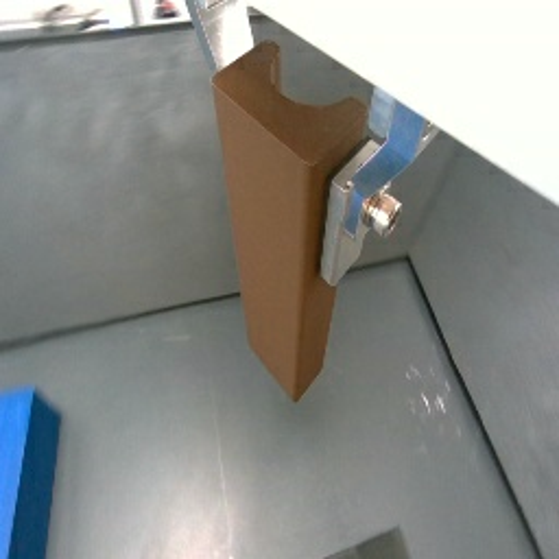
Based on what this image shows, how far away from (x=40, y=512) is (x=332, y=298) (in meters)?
0.28

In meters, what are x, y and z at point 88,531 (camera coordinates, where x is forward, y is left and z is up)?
(0.282, 0.154, -0.158)

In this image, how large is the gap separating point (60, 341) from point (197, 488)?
191 mm

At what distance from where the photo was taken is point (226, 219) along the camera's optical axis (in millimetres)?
367

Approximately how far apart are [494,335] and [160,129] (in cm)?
36.6

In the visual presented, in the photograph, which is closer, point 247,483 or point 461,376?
point 247,483

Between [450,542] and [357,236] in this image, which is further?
[450,542]

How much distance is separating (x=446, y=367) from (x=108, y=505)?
34.3 centimetres

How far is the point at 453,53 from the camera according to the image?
6.3cm

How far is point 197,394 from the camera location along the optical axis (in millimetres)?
339

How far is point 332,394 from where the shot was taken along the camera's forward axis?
0.34 metres

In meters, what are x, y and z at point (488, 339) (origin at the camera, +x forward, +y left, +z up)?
(0.336, -0.214, -0.045)

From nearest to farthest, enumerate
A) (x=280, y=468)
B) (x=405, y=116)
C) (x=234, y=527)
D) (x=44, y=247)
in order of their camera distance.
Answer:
(x=405, y=116) < (x=234, y=527) < (x=280, y=468) < (x=44, y=247)

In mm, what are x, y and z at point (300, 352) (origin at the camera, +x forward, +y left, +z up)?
(176, -14, -28)

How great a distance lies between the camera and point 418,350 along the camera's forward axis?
1.208 ft

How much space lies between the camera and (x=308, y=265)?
0.428 feet

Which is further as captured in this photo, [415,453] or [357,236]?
[415,453]

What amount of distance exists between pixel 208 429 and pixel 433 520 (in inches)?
8.28

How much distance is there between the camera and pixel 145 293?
364mm

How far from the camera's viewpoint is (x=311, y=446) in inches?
12.60

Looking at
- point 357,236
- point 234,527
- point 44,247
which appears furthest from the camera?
point 44,247

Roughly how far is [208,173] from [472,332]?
299 mm

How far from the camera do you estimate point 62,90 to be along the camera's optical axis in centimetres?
31.8
